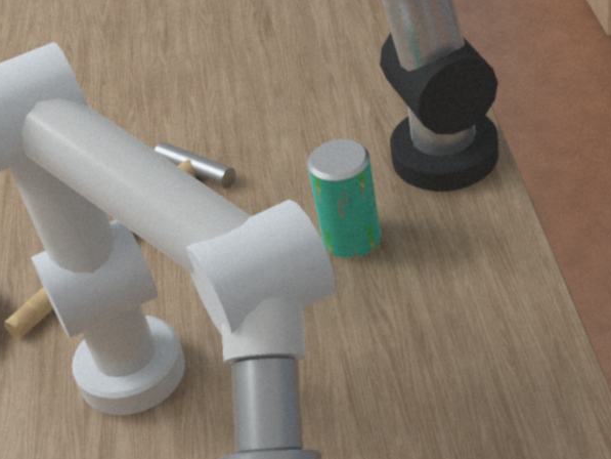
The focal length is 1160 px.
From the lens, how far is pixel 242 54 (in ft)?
5.27

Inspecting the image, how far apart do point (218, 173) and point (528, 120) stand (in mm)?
1625

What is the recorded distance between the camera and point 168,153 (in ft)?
4.69

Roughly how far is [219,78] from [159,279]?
1.239ft

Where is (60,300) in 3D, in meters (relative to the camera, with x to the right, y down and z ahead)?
(-0.222, 0.065, 1.058)

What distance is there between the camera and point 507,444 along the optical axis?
3.505ft

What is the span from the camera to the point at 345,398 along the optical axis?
3.732ft

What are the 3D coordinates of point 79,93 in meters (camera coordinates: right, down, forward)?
(-0.189, -0.113, 0.976)

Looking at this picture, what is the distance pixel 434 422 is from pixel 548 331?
6.22 inches

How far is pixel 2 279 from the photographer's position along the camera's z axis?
1343 millimetres

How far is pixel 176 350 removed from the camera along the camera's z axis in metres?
1.17

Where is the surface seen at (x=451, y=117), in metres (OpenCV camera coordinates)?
(0.161, -0.123, 1.272)

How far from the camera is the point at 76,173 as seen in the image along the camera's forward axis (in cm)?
95.0

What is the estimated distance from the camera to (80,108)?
3.183ft

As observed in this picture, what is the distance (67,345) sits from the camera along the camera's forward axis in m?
1.25

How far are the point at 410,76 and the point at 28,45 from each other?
69.5cm

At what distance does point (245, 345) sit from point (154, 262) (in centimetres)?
46.7
